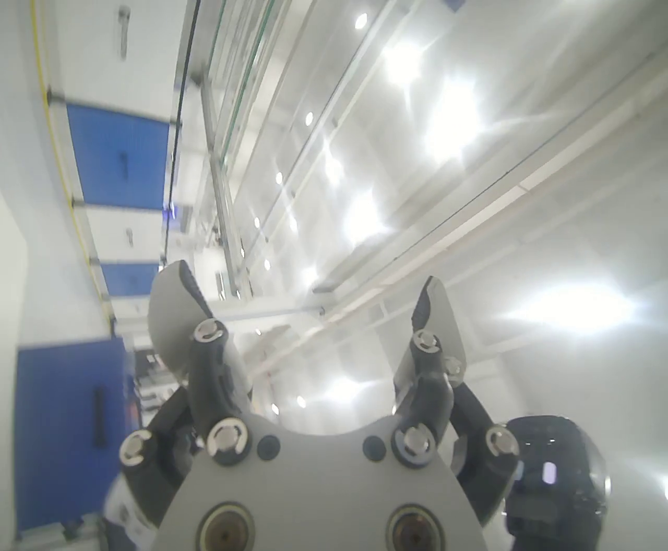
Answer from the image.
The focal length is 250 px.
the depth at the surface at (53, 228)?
255 cm
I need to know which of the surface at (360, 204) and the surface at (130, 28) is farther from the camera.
The surface at (360, 204)
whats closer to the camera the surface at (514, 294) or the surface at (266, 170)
The surface at (514, 294)
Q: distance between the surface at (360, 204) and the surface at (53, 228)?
485 cm
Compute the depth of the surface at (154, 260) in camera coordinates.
434 cm
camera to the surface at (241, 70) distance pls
454 cm
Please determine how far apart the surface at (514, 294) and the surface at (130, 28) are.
603 cm
